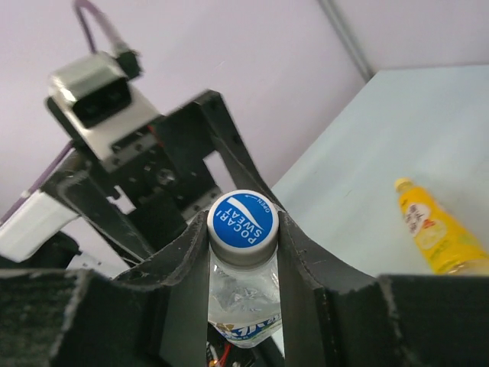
If every pixel's x is replaced by image width minus x, does the blue cap at (243, 217) then sit to the right or left of the yellow bottle at (451, 248)?
Answer:
right
If you rotated the image a full 360 degrees, which side of the yellow bottle at (451, 248) would the blue cap at (243, 217) be on, right or left?
Answer:
left
